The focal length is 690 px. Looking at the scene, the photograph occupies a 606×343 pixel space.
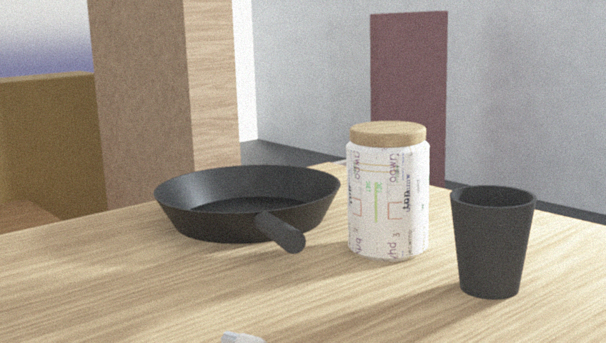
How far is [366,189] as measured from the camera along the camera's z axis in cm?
71.9

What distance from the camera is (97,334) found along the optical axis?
59.2 centimetres

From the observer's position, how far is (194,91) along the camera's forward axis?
162.7 cm

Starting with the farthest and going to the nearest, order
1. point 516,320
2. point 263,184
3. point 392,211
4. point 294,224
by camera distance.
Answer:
point 263,184, point 294,224, point 392,211, point 516,320

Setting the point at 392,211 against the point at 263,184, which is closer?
the point at 392,211

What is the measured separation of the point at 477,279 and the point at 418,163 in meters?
0.14

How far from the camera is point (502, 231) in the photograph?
609 mm

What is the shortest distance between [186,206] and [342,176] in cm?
28.3

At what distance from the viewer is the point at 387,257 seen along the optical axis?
2.391 ft

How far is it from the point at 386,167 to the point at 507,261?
155 mm

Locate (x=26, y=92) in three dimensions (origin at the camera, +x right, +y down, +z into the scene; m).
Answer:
(-0.861, -0.246, 2.145)

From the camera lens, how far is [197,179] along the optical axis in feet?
3.17

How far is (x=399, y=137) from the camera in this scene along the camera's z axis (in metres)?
0.70

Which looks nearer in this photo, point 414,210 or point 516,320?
point 516,320

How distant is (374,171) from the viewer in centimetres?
71.0

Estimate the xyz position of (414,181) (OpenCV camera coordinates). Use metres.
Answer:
(0.116, 0.011, 0.716)

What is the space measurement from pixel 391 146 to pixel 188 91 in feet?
3.28

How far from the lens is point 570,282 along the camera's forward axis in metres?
0.67

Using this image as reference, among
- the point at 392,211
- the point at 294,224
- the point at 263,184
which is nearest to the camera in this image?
the point at 392,211

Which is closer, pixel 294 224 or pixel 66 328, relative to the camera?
pixel 66 328

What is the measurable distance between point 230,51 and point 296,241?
1.13 m

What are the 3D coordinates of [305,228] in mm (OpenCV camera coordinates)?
(3, 69, 830)

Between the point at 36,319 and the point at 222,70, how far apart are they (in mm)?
1111
